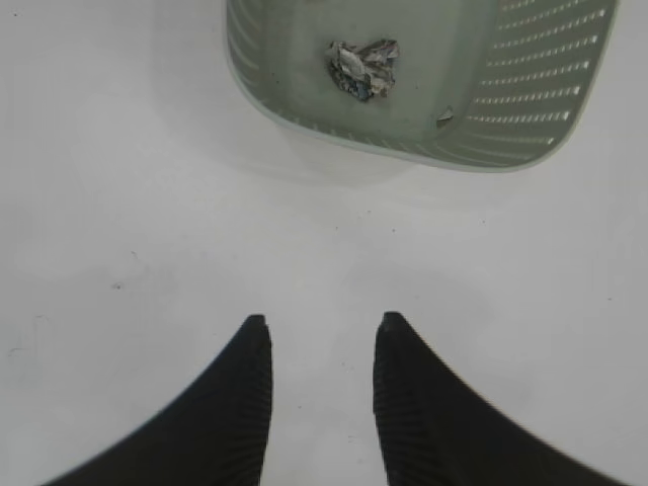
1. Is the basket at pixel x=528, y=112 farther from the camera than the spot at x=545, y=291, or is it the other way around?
The spot at x=545, y=291.
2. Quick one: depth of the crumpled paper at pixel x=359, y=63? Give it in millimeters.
Roughly 242 millimeters.
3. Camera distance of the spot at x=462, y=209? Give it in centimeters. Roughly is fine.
Roughly 30 centimeters.
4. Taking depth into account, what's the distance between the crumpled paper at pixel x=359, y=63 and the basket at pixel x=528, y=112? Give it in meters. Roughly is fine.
Roughly 0.08 meters.
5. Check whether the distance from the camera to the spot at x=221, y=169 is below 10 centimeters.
No.
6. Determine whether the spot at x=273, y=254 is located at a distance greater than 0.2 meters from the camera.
Yes.
